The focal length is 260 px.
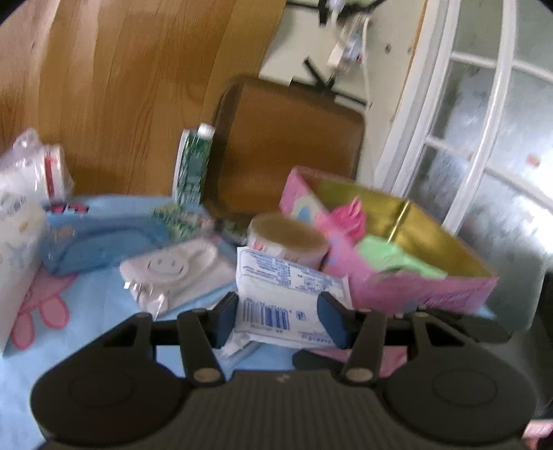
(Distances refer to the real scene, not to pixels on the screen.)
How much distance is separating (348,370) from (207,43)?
458 millimetres

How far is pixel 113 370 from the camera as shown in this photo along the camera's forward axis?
0.05 metres

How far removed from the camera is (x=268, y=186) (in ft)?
1.64

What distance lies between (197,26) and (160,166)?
254 millimetres

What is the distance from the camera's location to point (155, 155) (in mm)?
395

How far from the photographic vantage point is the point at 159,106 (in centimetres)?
35.4

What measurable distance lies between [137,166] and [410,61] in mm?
704

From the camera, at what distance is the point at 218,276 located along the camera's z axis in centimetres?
24.7

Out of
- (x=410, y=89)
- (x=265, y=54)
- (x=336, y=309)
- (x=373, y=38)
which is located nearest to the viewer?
(x=336, y=309)

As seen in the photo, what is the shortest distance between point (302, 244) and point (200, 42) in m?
0.36

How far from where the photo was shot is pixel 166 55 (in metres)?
0.30

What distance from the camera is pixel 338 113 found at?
19.46 inches

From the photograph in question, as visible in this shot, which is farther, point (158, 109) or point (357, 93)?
point (357, 93)

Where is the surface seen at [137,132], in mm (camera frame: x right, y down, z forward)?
(-247, -174, 358)

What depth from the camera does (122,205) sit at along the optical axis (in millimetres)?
320

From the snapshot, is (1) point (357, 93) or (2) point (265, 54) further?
(1) point (357, 93)

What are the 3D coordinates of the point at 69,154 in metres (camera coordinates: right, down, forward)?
(-0.365, -0.138, 0.309)

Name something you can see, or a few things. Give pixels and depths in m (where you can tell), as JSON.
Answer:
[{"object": "smiley-face white packet", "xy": [172, 267], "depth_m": 0.215}, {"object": "white tissue pack", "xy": [286, 294]}, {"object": "paper cup", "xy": [286, 239], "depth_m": 0.244}, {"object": "blue pouch", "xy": [92, 243], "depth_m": 0.197}, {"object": "large tissue bag", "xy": [17, 243]}, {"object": "green carton", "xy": [191, 169], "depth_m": 0.373}]
